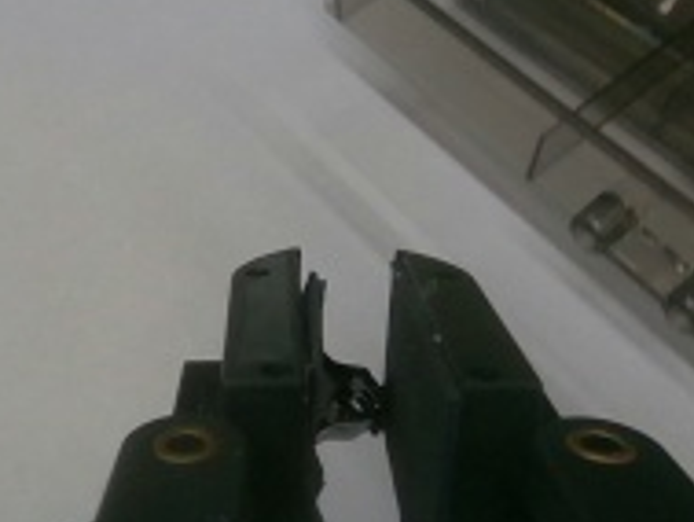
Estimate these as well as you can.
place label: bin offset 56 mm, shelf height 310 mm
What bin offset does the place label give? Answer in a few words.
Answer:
56 mm
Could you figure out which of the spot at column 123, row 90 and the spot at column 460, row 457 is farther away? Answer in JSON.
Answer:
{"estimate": "spot at column 123, row 90"}
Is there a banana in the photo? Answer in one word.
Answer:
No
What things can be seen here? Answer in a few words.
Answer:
Black gripper jaws, a clear plastic object, a pale surface
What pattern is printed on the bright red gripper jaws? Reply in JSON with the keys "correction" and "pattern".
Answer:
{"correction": "The gripper jaws are black, not bright red.", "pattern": null}
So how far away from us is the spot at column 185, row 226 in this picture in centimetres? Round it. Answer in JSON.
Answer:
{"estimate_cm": 23}
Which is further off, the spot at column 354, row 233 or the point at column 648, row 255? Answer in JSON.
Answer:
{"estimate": "spot at column 354, row 233"}
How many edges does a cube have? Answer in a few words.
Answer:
Twelve edges
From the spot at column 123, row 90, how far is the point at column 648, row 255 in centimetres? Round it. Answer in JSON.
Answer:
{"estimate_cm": 17}
